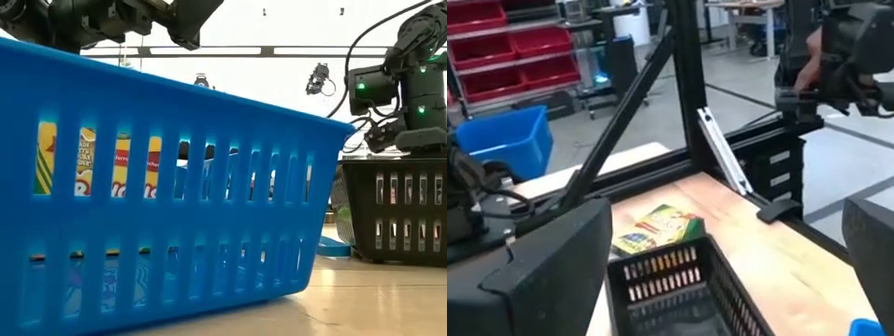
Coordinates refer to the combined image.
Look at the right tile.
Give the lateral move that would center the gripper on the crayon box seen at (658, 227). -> left: 2.2 inches
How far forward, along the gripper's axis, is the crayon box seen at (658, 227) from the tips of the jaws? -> 12.7 inches
